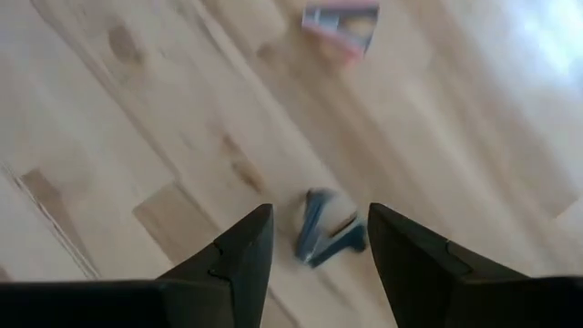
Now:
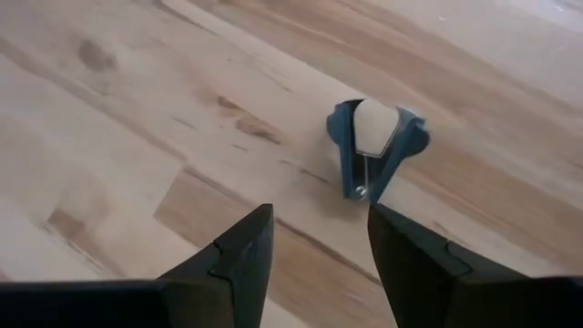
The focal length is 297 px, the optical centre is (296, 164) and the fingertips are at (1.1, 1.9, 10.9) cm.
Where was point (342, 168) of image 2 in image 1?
[301, 232]
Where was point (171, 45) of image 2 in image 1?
[201, 70]
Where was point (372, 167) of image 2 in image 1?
[323, 240]
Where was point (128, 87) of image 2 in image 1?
[147, 88]
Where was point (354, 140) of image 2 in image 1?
[319, 217]
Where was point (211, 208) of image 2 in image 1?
[187, 223]
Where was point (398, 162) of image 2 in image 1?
[342, 247]
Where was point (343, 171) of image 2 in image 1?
[301, 235]
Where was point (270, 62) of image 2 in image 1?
[278, 124]
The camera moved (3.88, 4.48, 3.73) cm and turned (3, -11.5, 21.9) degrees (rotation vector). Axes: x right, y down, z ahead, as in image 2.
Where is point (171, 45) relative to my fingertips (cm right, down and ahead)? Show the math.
In image 1: (201, 70)
Lens distortion: small
Corrected for the turn = (201, 70) rotated by (-3, 11.5, -21.9) degrees = (240, 119)
Parallax in y = 119 - 45 = 74 px
Pixels from centre = 119 - 164 = -45 px
Depth = (focal length · move down - pixels from centre · move ahead) / parallax = (297 · 4.48 - (-45) · 3.73) / 74 = (1330.56 - (-167.85)) / 74 = 1498.41 / 74 = 20.2 cm
Right of the camera = (x - centre x) · depth / focal length = (171 - 296) · 20.2 / 297 = -8.5 cm
Down from the camera = (y - centre y) · depth / focal length = (45 - 164) · 20.2 / 297 = -8.1 cm
Offset = (right, down, depth) - fingertips = (-8.5, -8.1, 20.2) - (1.1, 1.9, 10.9) = (-9.6, -10.0, 9.3) cm
Would the fingertips close on that exact spot? no
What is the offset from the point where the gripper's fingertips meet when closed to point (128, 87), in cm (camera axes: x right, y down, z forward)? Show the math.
In image 1: (147, 88)
Lens distortion: small
Corrected for the turn = (147, 88) rotated by (-3, 11.5, -21.9) degrees = (202, 154)
Parallax in x = 202 - 128 = 74 px
Pixels from centre = 202 - 296 = -94 px
Depth = (focal length · move right - pixels from centre · move ahead) / parallax = (297 · 3.88 - (-94) · 3.73) / 74 = (1152.36 - (-350.62)) / 74 = 1502.98 / 74 = 20.3 cm
Right of the camera = (x - centre x) · depth / focal length = (128 - 296) · 20.3 / 297 = -11.5 cm
Down from the camera = (y - centre y) · depth / focal length = (87 - 164) · 20.3 / 297 = -5.3 cm
Offset = (right, down, depth) - fingertips = (-11.5, -5.3, 20.3) - (1.1, 1.9, 10.9) = (-12.6, -7.2, 9.4) cm
Would the fingertips close on that exact spot? no
